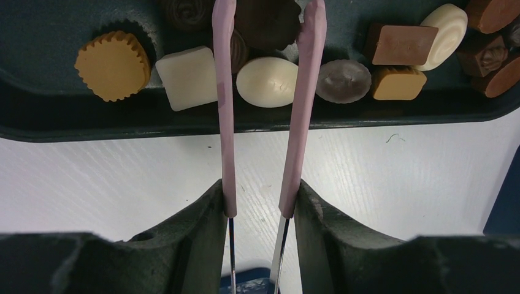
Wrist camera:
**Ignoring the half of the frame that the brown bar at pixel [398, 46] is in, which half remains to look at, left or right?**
left

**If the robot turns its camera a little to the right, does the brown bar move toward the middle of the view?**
yes

